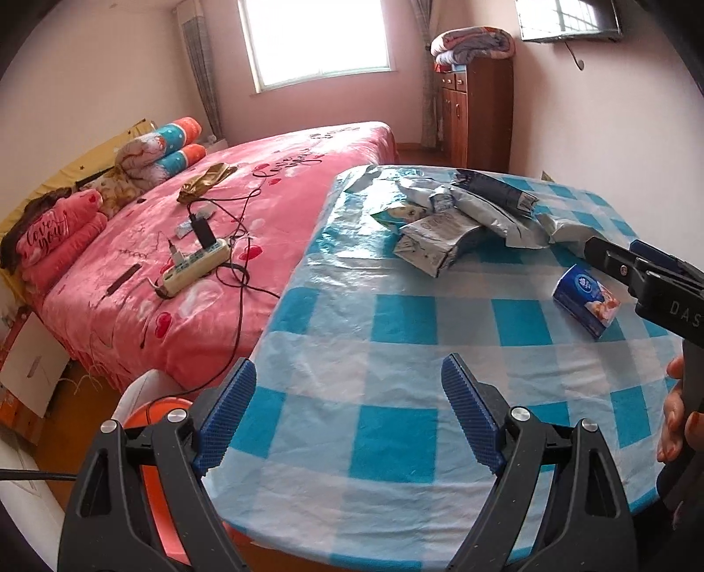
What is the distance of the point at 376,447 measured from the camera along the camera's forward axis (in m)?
0.157

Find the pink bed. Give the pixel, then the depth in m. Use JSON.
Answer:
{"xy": [275, 227], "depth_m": 0.601}

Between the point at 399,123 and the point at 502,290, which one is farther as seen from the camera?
the point at 399,123

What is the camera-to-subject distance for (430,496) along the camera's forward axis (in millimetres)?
127

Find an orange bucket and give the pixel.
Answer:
[163, 409]

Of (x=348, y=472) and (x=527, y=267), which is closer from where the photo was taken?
(x=348, y=472)

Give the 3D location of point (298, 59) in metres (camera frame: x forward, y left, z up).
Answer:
(1.995, 0.504, 2.328)

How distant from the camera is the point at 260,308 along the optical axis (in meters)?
0.405

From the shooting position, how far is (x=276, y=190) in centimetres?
77.3

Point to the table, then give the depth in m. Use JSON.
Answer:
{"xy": [396, 352], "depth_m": 0.210}

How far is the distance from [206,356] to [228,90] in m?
3.088

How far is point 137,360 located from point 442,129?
267.8 centimetres

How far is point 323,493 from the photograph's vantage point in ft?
0.445

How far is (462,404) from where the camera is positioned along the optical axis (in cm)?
9.1

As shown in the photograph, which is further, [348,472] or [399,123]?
[399,123]

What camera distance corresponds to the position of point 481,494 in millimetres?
119

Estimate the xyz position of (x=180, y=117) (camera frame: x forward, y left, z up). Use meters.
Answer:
(2.055, 1.795, 1.821)

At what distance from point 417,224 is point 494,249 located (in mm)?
110

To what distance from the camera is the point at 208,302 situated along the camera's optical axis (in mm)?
431

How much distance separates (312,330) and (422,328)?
9.6 cm
